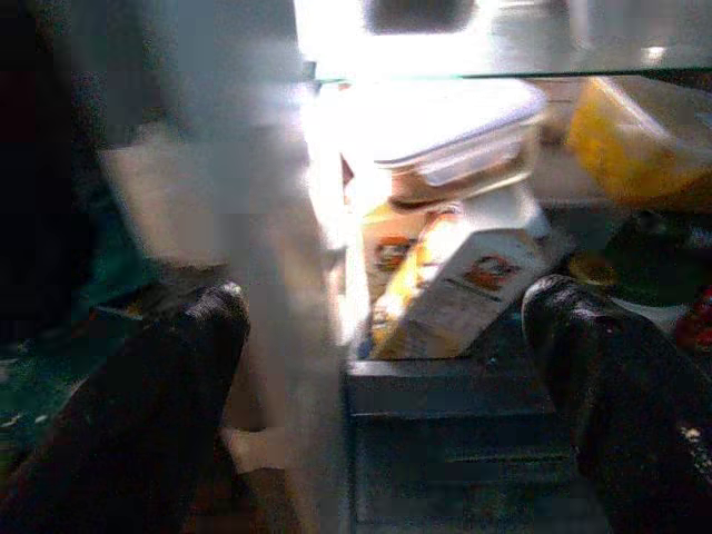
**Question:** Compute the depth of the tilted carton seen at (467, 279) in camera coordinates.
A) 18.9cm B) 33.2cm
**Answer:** B)

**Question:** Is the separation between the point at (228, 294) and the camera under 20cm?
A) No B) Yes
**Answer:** B)

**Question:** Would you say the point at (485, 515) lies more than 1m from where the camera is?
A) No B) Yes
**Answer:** A)

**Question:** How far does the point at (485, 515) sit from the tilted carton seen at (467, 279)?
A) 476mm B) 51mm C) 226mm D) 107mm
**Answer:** C)

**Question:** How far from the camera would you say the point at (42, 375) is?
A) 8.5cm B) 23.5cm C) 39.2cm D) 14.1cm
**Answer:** C)

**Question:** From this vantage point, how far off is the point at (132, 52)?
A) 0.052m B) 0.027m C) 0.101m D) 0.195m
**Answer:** C)

